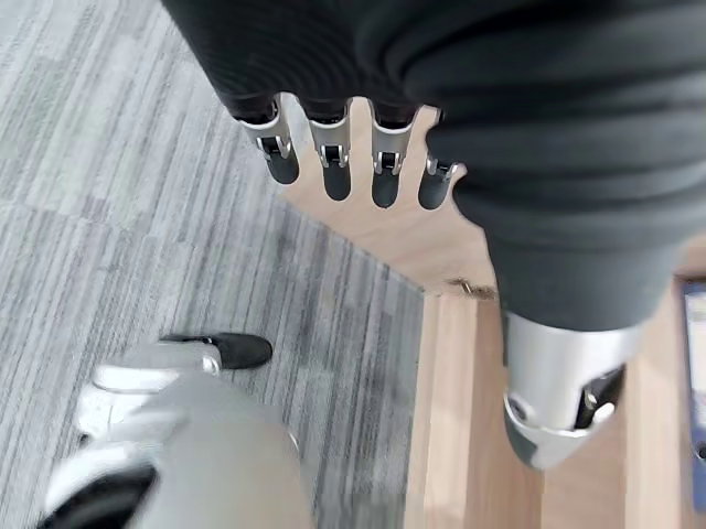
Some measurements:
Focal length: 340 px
I'm trying to figure out if point <357, 61> or point <238, 227> is closer to the camera. Which?
Point <357, 61>
Depth difference? point <478, 386> vs. point <393, 189>. Give it in centimeters. Roughly is fine.
59 cm
camera to point <496, 103> distance pls
Give it in centimeters. Roughly is fine.
5 cm
Depth to point <170, 408>, please. Give it in centimeters. Roughly is fine.
23 cm
If I'm looking through this camera, how far away is point <162, 49> (centimeters)? Roughly is fine.
64 cm
How much is the distance from point <238, 227> to point <393, 189> (centimeters)? Roughly is fine.
54 cm
